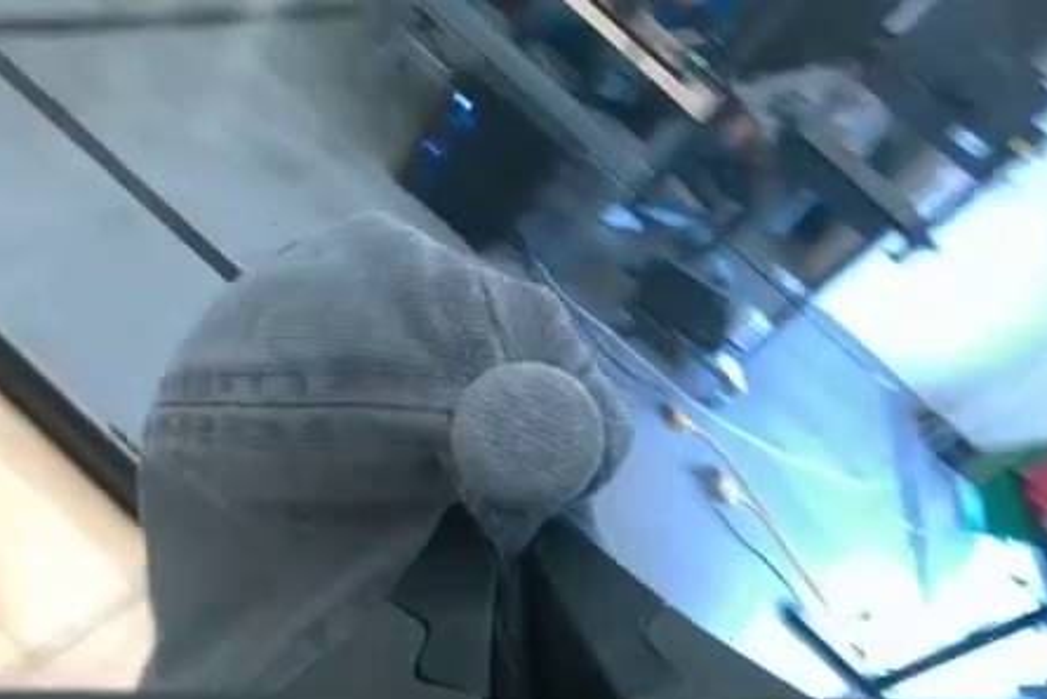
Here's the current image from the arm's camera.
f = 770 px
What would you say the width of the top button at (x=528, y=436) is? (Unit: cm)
2
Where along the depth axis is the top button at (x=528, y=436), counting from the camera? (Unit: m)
0.09
